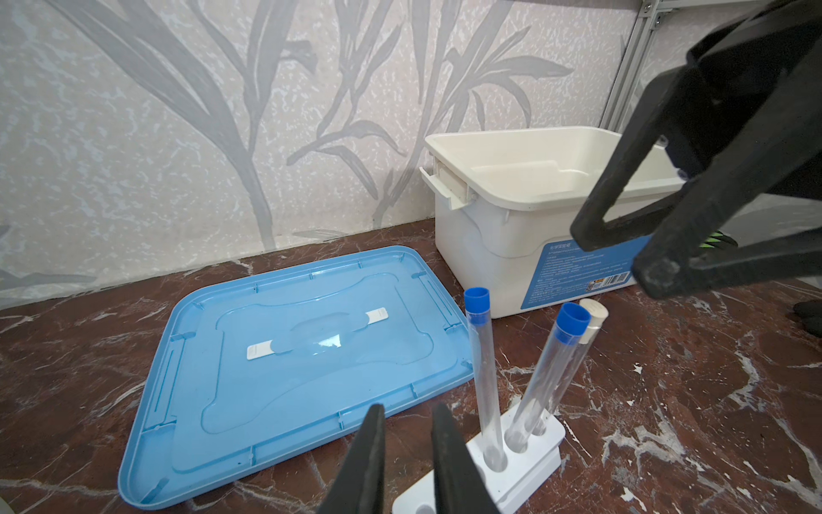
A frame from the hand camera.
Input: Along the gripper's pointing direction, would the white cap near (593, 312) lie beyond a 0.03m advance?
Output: Yes.
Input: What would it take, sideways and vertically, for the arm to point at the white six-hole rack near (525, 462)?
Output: 0.086m right and 0.133m down.
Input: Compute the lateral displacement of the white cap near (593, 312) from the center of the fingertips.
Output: 0.107m right.
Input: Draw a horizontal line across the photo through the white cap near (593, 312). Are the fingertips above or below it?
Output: Below.
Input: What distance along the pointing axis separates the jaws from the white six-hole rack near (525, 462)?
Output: 0.062m.
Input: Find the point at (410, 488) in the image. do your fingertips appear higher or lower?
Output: Higher.
